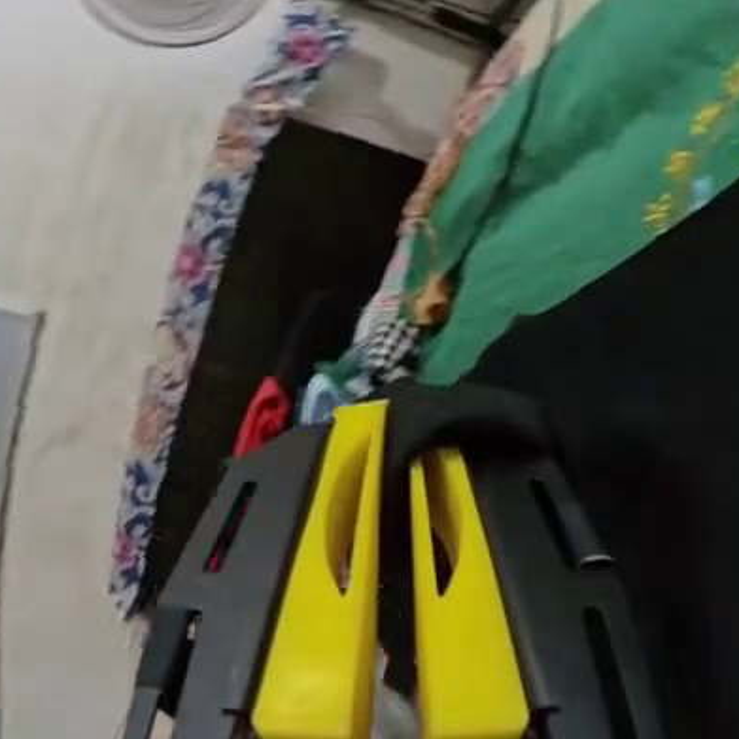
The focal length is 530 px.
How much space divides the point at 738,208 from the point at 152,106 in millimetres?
1607

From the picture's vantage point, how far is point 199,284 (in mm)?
1304

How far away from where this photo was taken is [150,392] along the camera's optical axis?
130.2 cm

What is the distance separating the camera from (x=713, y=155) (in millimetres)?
279

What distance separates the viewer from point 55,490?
1.386 metres

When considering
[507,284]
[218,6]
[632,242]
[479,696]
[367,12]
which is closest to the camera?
[479,696]

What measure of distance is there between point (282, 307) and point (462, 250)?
26.59 inches

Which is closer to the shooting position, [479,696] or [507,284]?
[479,696]

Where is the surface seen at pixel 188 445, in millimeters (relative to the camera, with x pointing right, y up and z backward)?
(-468, -187, -1317)

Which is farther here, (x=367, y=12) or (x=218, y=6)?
(x=367, y=12)

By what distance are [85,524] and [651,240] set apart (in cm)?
157.1

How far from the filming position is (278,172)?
1.328 meters

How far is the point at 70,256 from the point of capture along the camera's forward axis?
1394 millimetres

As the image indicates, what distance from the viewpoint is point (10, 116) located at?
4.422 ft

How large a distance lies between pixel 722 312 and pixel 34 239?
1665 mm

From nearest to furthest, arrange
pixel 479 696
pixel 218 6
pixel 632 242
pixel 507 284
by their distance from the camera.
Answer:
pixel 479 696, pixel 632 242, pixel 507 284, pixel 218 6

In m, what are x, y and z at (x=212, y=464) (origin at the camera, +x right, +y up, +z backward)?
(-0.408, -0.238, -1.331)

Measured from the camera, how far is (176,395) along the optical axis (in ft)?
4.275

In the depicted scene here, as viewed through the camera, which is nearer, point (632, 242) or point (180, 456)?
point (632, 242)

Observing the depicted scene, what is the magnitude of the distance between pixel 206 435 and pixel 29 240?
2.635ft

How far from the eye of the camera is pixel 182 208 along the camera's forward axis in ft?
4.706

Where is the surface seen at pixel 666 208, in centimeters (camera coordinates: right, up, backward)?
(20.0, 11.4, -32.2)

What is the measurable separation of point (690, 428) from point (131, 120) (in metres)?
1.652
